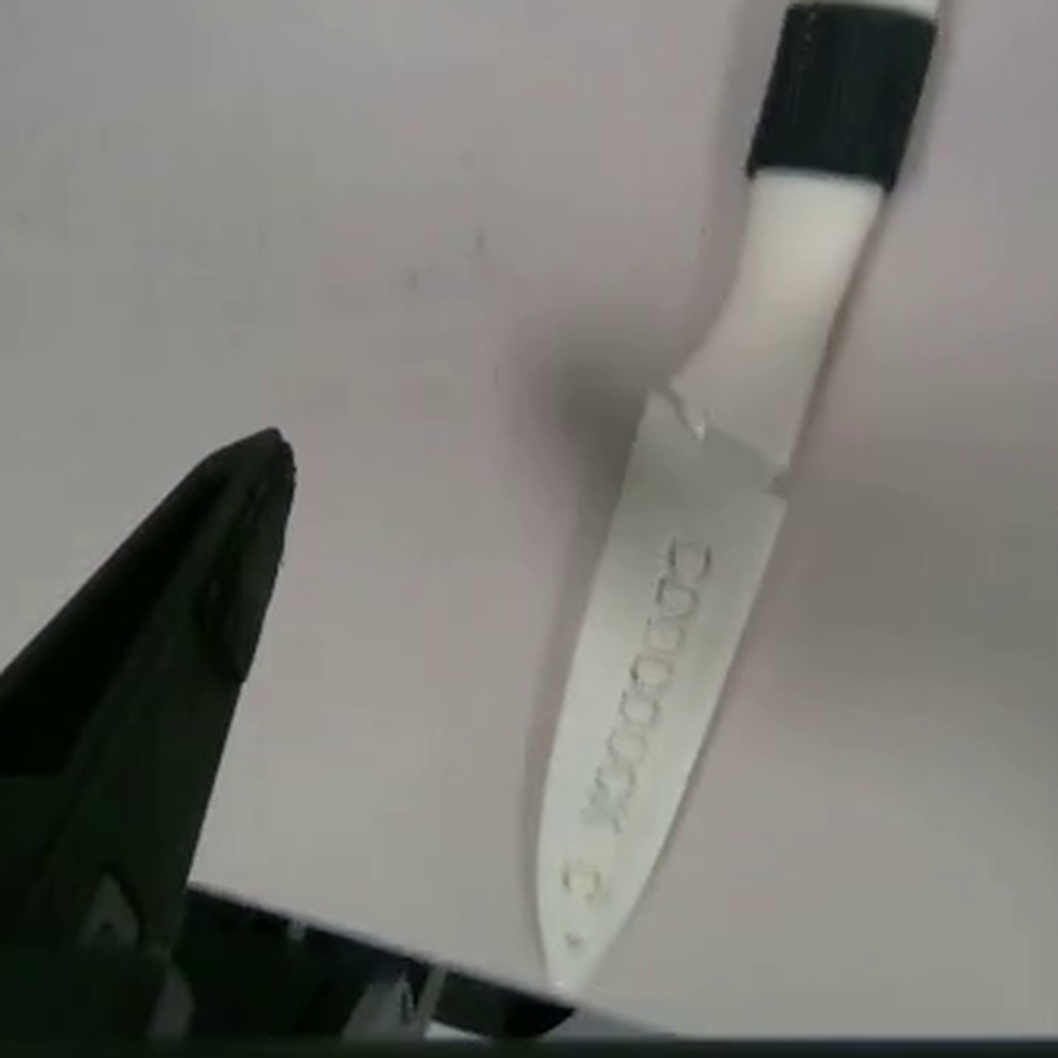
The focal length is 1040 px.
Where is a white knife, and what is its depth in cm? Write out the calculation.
Position in the image: (721, 424)
Edges: (641, 418), (785, 466)
Apparent size = sqrt((785 - 641)^2 + (466 - 418)^2) = 152 px
True size: about 2.5 cm
Depth = focal length * true size / apparent size = 1040 * 2.5 / 152 = 17.1 cm
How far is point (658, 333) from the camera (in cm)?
17.8
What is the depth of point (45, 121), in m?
0.184
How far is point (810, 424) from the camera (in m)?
0.178
